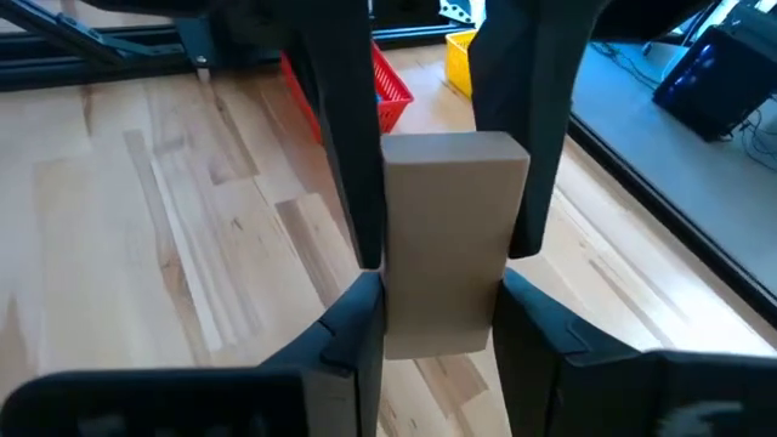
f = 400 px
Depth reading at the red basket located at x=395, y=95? around 44.7 cm
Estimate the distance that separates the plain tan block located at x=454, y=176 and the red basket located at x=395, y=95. around 38.8 cm
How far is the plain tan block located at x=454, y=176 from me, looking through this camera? around 8.3 cm
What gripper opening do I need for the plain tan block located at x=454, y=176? around 2.9 cm
